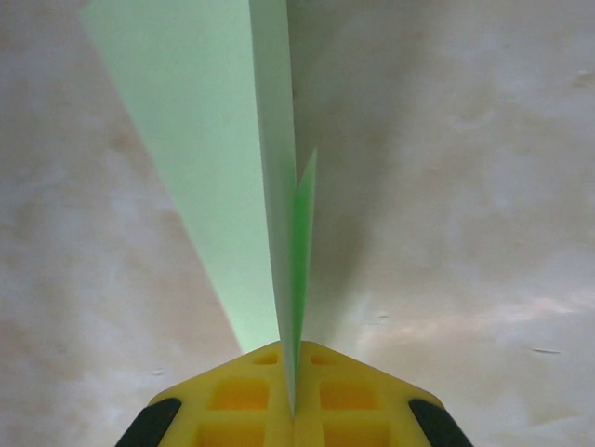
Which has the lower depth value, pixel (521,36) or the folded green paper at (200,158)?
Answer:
pixel (521,36)
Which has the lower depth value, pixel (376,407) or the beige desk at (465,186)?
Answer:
pixel (376,407)
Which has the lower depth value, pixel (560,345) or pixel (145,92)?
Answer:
pixel (560,345)
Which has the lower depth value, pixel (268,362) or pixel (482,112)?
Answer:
pixel (268,362)
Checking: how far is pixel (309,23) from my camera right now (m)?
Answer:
0.117 meters
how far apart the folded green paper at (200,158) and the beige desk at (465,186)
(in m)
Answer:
0.093 meters
